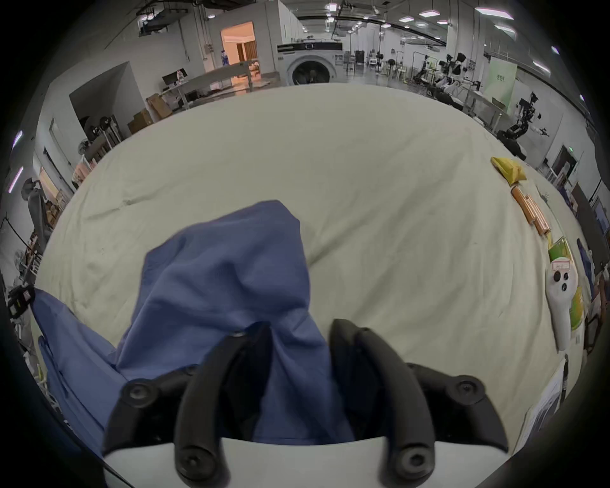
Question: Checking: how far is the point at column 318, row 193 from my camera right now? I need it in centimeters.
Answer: 16.4

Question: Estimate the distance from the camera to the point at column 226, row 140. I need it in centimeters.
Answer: 24.3

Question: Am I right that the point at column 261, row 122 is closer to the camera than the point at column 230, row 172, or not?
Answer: no

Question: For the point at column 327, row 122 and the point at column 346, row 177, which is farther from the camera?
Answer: point at column 327, row 122

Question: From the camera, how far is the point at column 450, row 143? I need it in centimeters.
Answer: 22.9

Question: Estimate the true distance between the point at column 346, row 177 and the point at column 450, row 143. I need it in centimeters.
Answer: 26.6

